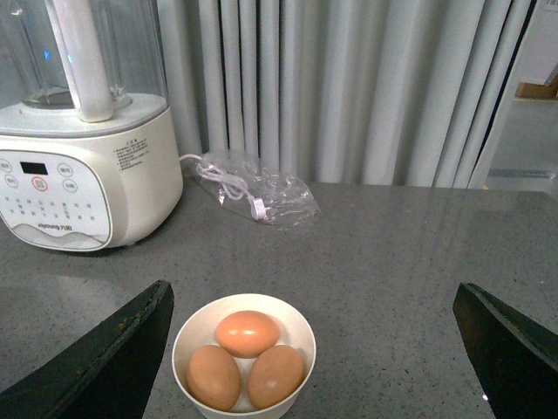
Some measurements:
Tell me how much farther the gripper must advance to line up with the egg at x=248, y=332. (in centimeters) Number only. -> 13.7
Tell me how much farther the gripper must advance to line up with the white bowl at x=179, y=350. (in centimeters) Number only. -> 11.6
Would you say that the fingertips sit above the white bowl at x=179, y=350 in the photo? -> yes
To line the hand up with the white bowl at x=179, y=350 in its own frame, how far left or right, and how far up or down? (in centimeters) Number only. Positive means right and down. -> [-9.2, 17.2]
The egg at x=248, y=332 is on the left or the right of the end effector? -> left
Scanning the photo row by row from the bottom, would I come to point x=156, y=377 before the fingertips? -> yes
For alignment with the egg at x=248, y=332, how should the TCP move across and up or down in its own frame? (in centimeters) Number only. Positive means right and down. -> [-3.6, 17.4]
